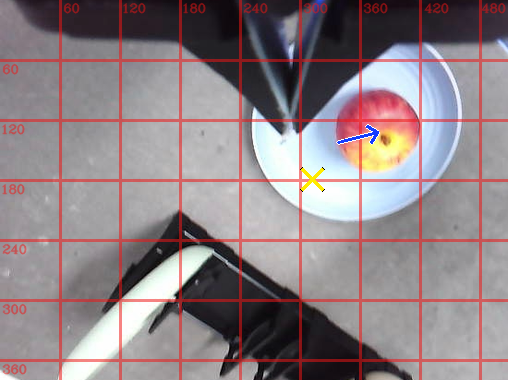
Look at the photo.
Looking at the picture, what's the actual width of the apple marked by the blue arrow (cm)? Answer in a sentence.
The apple marked by the blue arrow is roughly 7.2 cm across.
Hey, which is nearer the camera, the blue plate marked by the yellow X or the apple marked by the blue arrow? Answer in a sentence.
Between the blue plate marked by the yellow X and the apple marked by the blue arrow, the one closer to the camera is the apple.
